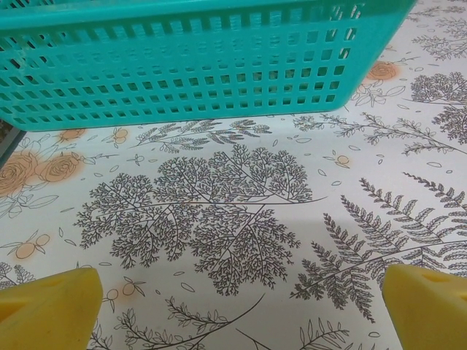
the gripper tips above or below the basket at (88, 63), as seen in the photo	Below.
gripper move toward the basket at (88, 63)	9.4cm to the left, 5.8cm up, 11.8cm forward.
